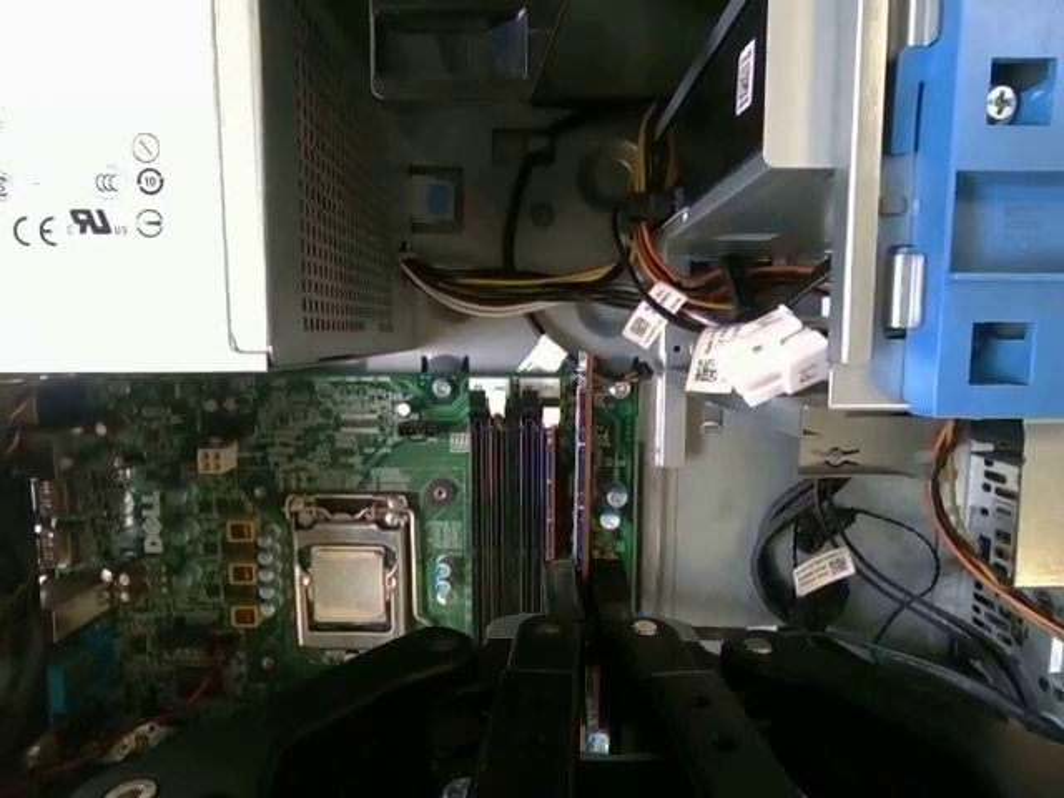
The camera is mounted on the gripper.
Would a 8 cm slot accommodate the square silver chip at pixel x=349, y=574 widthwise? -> yep
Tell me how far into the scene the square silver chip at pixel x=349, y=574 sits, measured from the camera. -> 0.271 m
